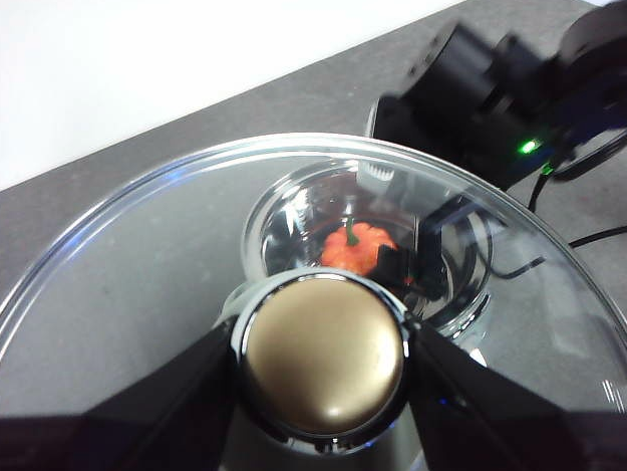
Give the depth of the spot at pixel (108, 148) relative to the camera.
about 78.2 centimetres
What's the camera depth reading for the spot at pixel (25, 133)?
about 67.7 centimetres
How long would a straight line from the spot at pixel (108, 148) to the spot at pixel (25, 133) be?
about 12.9 centimetres
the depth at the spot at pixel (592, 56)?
about 24.9 centimetres
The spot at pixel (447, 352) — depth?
about 10.2 centimetres
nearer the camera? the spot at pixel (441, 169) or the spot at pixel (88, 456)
the spot at pixel (88, 456)
